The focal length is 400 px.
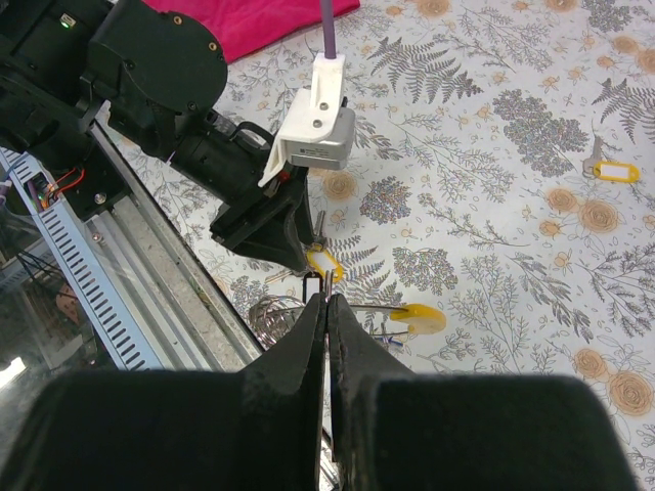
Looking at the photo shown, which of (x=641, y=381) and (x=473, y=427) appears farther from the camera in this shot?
(x=641, y=381)

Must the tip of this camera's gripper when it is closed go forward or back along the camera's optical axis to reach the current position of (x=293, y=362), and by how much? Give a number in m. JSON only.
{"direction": "back", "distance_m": 0.067}

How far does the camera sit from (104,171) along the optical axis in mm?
500

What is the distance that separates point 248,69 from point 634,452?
612 millimetres

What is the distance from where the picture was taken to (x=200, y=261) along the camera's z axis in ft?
1.51

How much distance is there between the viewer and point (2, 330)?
888mm

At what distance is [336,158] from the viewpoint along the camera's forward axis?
26.9 cm

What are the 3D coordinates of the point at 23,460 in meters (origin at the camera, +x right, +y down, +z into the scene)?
(-0.023, 0.016, 0.030)

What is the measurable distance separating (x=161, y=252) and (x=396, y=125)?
0.32 m

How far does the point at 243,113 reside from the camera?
526 mm

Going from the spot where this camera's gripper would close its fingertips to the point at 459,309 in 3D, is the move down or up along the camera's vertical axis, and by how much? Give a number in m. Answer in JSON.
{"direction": "down", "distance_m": 0.043}

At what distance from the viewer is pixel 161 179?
0.50 metres

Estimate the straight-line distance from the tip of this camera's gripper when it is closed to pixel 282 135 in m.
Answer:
0.14

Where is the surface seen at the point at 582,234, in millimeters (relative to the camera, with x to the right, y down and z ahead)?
(271, -16, 428)

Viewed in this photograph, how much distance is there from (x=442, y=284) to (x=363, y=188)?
14.3 centimetres

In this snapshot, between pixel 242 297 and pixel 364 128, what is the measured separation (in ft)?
0.83

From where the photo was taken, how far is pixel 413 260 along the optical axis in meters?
0.44

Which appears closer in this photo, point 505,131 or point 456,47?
point 505,131

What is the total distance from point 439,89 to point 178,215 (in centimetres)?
36.3

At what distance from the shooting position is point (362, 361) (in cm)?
8.3

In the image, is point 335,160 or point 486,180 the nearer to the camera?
point 335,160

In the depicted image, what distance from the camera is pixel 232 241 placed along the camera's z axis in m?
0.34

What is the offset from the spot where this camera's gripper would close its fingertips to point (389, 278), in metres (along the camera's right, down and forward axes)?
(0.063, 0.012, 0.282)

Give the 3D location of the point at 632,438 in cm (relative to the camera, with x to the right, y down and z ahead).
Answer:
(27.4, 17.1, 35.9)

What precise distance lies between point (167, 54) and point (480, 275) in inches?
13.71

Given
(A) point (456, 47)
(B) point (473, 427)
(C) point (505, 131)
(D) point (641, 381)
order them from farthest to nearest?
1. (A) point (456, 47)
2. (C) point (505, 131)
3. (D) point (641, 381)
4. (B) point (473, 427)

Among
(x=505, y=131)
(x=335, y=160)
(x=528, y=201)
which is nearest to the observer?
(x=335, y=160)
